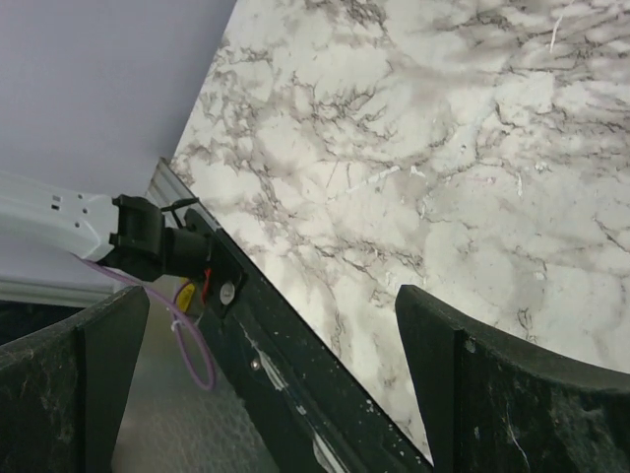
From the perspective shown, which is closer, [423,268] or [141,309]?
[141,309]

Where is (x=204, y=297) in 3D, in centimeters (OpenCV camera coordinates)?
(-14.8, 8.1, 56.1)

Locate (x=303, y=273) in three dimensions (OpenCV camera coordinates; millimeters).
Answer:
(-12, 38, 442)

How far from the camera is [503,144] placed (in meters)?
0.317

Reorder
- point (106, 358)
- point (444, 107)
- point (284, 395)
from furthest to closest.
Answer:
point (284, 395) > point (444, 107) > point (106, 358)

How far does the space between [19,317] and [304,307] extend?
652 millimetres

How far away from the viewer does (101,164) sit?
72.7 cm

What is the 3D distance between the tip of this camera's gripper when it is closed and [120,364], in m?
0.052

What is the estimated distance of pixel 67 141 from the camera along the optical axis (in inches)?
26.75

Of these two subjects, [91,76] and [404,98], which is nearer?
[404,98]

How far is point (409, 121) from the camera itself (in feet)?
1.255

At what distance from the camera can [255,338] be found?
47.5cm

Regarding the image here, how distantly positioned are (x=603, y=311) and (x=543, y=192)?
0.271ft

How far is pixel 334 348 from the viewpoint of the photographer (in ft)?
1.288

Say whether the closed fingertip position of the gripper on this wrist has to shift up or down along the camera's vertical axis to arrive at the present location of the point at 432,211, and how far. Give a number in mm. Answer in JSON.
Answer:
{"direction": "up", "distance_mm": 39}

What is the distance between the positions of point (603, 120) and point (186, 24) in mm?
640

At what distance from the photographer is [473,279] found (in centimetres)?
31.2

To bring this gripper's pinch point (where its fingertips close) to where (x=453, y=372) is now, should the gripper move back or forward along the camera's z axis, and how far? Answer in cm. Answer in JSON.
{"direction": "back", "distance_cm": 4.6}

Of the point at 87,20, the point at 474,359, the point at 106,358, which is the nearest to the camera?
the point at 474,359

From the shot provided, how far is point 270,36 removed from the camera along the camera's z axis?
0.585 m

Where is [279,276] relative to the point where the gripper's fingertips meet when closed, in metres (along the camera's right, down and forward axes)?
(-0.024, 0.025, 0.321)

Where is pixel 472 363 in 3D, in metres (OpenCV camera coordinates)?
(0.033, 0.026, 0.091)

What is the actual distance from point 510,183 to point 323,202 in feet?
0.611

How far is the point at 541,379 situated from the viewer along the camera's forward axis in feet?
0.224

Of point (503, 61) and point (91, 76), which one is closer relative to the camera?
point (503, 61)

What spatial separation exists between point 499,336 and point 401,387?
258 millimetres

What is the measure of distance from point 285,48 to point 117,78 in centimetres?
31.3
